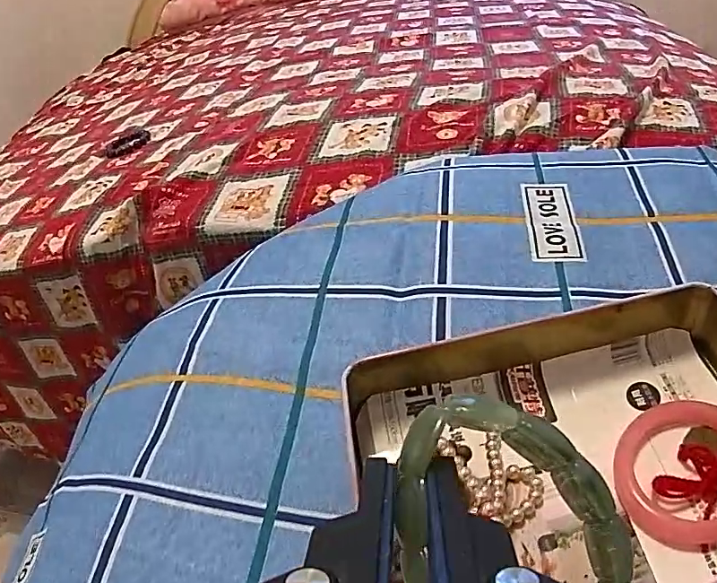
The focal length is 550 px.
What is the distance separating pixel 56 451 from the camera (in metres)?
0.83

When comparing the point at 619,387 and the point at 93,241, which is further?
the point at 93,241

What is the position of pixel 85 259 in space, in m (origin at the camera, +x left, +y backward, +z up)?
(0.306, -0.564, 0.039)

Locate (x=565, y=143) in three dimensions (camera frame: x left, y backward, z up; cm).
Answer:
(-19.5, -48.9, 14.5)

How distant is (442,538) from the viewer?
8.7 cm

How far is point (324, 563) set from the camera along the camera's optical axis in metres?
0.08

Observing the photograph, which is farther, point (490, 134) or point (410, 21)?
point (410, 21)

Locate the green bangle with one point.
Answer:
(577, 502)

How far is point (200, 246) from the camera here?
53.7 cm

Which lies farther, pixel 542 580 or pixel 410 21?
pixel 410 21

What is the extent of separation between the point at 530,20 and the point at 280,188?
74.0cm

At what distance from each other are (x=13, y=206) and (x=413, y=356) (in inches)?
28.78

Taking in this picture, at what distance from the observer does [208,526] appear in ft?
0.78

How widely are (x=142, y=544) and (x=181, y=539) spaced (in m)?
0.02

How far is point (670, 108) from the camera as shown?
1.674 feet

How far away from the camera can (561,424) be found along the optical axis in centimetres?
25.3

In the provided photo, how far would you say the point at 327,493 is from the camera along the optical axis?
0.815 ft

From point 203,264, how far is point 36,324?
0.933 feet
